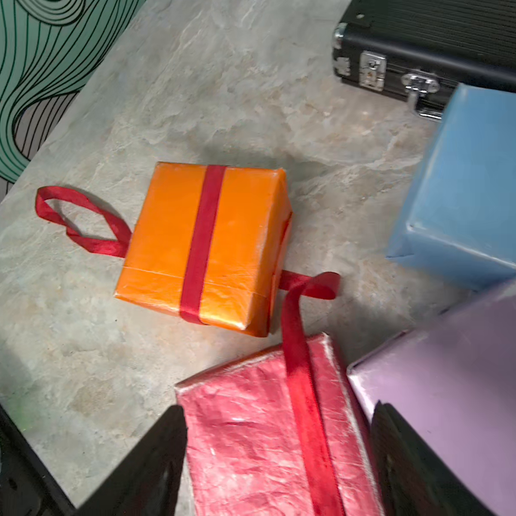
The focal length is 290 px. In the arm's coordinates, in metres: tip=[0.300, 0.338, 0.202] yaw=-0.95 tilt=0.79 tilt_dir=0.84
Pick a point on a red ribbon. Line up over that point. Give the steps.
Red ribbon: pixel (303, 402)
Where the gripper would land: (309, 384)
Offset right in the picture ≈ -0.005 m
Offset up in the picture ≈ -0.012 m
Picture right, in the arm's axes = (cos(yaw), sin(yaw)) = (cos(-0.95), sin(-0.95)) = (0.582, -0.813)
Picture up, in the arm's axes = (-sin(yaw), cos(yaw)) = (0.813, 0.582)
Move = offset right · picture right + offset up · picture up = -0.005 · (0.582, -0.813) + (-0.012) · (0.813, 0.582) = (-0.013, -0.003) m
Target = tip + move = (0.300, 0.338) + (-0.013, -0.003) = (0.287, 0.335) m
Length of the move = √((-0.013)² + (-0.003)²) = 0.013 m
Lined up before moving (within 0.02 m)? 0.013 < 0.02, so yes
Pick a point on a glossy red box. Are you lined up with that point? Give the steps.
Glossy red box: pixel (253, 428)
Where the gripper would land: (309, 384)
Offset right in the picture ≈ -0.042 m
Offset up in the picture ≈ -0.030 m
Picture right, in the arm's axes = (cos(yaw), sin(yaw)) = (cos(-0.95), sin(-0.95)) = (0.582, -0.813)
Picture up, in the arm's axes = (-sin(yaw), cos(yaw)) = (0.813, 0.582)
Move = offset right · picture right + offset up · picture up = -0.042 · (0.582, -0.813) + (-0.030) · (0.813, 0.582) = (-0.049, 0.017) m
Target = tip + move = (0.300, 0.338) + (-0.049, 0.017) = (0.251, 0.355) m
Length of the move = √((-0.049)² + 0.017²) = 0.052 m
Lined up (within 0.02 m)? 0.052 ≥ 0.02, so no
